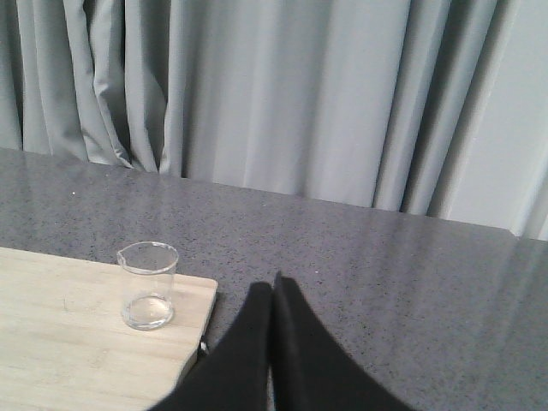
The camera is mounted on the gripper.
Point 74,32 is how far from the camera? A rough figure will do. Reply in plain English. The image puts point 74,32 at a depth of 65 cm.
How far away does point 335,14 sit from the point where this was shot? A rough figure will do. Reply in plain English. In camera coordinates, point 335,14 has a depth of 66 cm.
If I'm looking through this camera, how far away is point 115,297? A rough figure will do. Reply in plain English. Judging by eye, point 115,297 is 40 cm from the camera.
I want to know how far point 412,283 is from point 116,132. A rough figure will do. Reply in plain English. Going straight from point 412,283 to point 116,132 covers 53 cm.
